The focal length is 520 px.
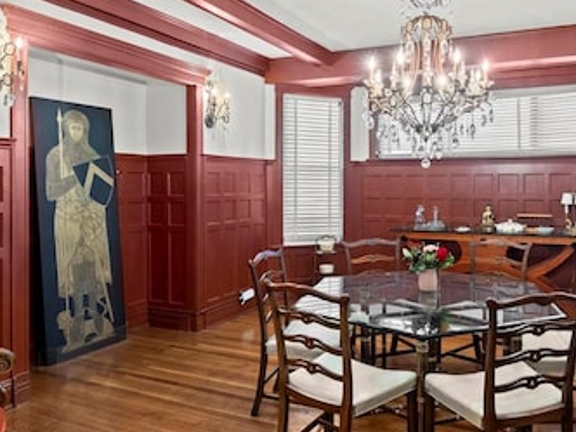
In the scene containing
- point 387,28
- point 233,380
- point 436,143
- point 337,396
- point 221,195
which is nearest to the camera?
point 337,396

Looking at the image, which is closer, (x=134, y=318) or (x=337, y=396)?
(x=337, y=396)

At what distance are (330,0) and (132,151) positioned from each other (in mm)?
2572

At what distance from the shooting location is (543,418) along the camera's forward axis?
2.15m

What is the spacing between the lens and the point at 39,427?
134 inches

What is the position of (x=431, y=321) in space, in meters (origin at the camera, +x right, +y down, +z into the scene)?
(0.73, 0.53, 2.59)

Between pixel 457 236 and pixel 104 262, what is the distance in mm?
3292

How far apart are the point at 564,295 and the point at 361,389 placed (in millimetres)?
1015

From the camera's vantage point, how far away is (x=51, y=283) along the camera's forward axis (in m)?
4.52

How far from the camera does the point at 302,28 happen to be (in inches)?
189

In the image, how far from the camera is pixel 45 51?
423 centimetres

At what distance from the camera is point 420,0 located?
12.8 feet

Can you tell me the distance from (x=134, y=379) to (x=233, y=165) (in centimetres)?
235

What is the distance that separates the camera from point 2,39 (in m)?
3.54

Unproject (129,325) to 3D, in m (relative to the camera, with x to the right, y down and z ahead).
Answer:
(-1.48, 1.04, 5.50)

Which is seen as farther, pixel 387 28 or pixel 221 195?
pixel 221 195

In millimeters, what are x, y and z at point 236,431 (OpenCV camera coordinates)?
(-261, 1220, 3172)

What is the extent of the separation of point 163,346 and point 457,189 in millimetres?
3326

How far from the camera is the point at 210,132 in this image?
5.35m

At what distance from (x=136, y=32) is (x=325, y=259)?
3137 millimetres

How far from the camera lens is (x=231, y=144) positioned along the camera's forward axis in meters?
5.63

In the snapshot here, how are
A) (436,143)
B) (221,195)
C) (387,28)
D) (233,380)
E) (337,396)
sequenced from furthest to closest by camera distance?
(221,195), (387,28), (233,380), (436,143), (337,396)

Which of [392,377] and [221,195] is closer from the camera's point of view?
[392,377]
